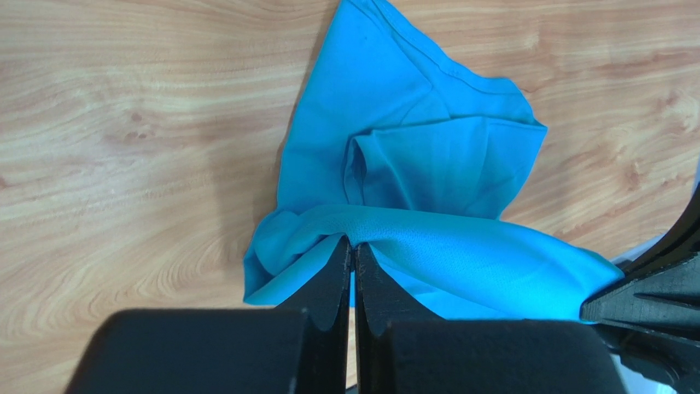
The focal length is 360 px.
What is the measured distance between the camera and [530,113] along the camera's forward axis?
34.5 centimetres

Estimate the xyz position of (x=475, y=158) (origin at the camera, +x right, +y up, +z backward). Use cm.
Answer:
(11.3, 3.9, -33.2)

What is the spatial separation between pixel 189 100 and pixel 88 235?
10.6cm

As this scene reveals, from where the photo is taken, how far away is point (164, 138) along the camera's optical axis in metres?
0.224

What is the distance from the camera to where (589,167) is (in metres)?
0.415

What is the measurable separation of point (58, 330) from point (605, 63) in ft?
1.769

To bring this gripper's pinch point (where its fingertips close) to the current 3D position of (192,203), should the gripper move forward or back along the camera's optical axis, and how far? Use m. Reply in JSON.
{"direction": "forward", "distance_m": 0.093}

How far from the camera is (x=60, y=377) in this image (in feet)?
0.773

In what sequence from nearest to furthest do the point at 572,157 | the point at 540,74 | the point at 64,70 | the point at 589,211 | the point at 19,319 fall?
the point at 64,70 < the point at 19,319 < the point at 540,74 < the point at 572,157 < the point at 589,211

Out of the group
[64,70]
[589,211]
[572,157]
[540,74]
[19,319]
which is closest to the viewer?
[64,70]

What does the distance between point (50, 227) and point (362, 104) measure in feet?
0.719

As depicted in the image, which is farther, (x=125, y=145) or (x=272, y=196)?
(x=272, y=196)

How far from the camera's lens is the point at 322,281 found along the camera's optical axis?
0.096m

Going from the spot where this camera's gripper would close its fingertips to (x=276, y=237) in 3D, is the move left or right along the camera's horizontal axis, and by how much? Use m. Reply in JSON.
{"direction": "left", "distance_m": 0.052}

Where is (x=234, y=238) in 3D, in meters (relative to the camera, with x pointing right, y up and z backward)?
(-0.089, -0.028, -0.260)

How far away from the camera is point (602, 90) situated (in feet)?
1.274

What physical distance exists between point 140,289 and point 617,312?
32.8 cm

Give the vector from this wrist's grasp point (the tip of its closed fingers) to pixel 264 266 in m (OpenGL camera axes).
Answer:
(-0.062, -0.027, -0.097)

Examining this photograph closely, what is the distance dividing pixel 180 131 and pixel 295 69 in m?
0.087

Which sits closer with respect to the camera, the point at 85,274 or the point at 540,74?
the point at 85,274

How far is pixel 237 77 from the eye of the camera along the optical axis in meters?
0.233

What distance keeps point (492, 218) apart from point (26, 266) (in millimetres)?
368

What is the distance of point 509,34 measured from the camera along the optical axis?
12.44 inches

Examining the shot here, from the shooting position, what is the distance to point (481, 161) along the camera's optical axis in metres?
0.336

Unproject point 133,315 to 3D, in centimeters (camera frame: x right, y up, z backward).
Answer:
(-2.1, -1.1, -3.3)

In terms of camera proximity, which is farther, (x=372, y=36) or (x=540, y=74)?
(x=540, y=74)

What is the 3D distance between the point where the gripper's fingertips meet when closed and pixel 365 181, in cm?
14.5
